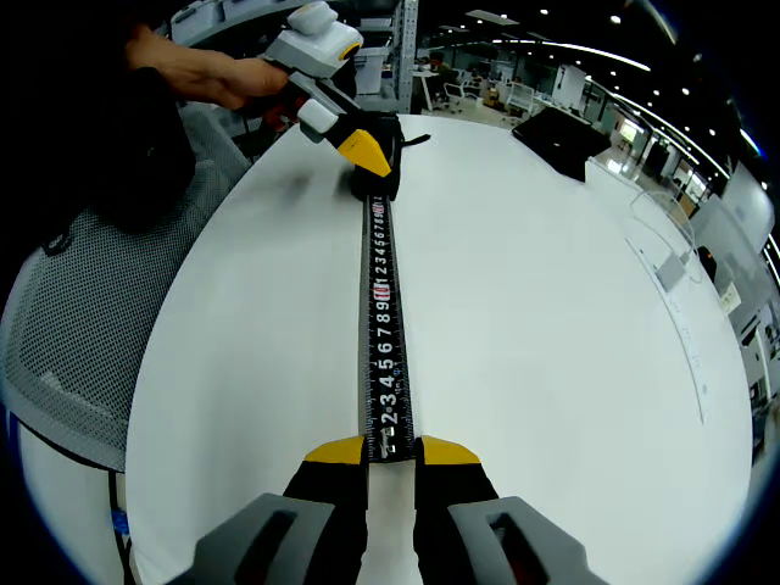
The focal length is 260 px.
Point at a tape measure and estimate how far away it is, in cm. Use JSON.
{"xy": [385, 372], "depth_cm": 12.8}
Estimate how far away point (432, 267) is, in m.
0.197
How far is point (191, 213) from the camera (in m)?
0.233
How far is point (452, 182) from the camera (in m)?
0.280
